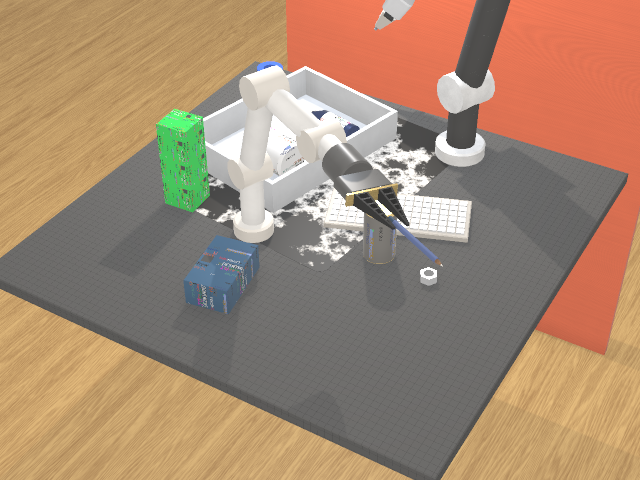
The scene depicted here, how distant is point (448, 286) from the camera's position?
80.17 inches

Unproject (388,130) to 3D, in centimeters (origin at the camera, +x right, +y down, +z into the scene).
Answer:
(15.8, -25.3, 240.4)

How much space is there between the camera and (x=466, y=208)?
2.203 m

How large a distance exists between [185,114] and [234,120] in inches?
11.93

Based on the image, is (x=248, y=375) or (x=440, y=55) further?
(x=440, y=55)

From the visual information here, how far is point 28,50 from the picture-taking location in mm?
4266

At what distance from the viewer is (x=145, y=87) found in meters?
4.033

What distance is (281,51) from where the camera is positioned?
425.0cm

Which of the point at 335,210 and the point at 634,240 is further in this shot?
the point at 634,240

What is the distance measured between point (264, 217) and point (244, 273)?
17.8 centimetres

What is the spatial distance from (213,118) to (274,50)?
1937mm

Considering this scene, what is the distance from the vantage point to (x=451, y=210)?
220.1 cm

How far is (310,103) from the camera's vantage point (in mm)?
2560

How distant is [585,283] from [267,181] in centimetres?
105.0

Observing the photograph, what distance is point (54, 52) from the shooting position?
4252 millimetres

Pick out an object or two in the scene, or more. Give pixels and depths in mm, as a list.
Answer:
- nut [429, 273]: 2055 mm

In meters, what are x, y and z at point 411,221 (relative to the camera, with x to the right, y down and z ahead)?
(0.191, -0.039, 2.169)

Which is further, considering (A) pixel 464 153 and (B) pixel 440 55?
(B) pixel 440 55
